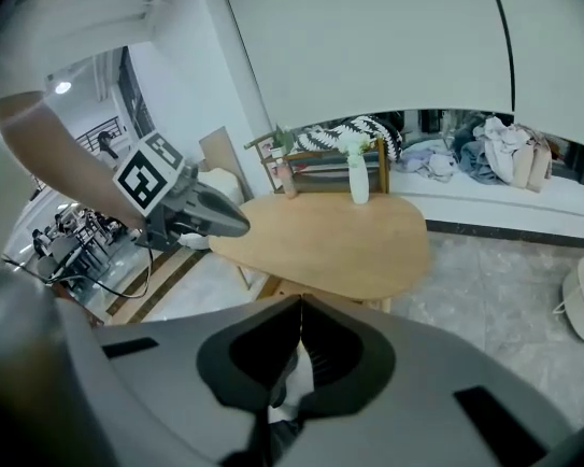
Query: In this picture, how far from the camera is the spot at pixel column 207, row 80?
[a] 2927 mm
[b] 582 mm
[c] 1708 mm
[d] 997 mm
Result: d
Query: Estimate the camera's range to the spot at pixel column 253, row 155.
[a] 1350 mm
[b] 1919 mm
Result: a
Query: From where this photo was taken, how far away is the spot at pixel column 185, row 133?
[a] 987 mm
[b] 1740 mm
Result: b
Query: What's the distance to the spot at pixel column 433, row 202 from the camera position?
[a] 776 mm
[b] 1107 mm
Result: a
Query: Distance, the spot at pixel column 185, row 133 to the spot at pixel column 207, row 80?
[a] 423 mm
[b] 996 mm
[c] 649 mm
Result: b
Query: Which is nearer to the camera, would you say: the spot at pixel column 292, row 133 or the spot at pixel column 194, row 166?
[a] the spot at pixel column 292, row 133
[b] the spot at pixel column 194, row 166
Result: b
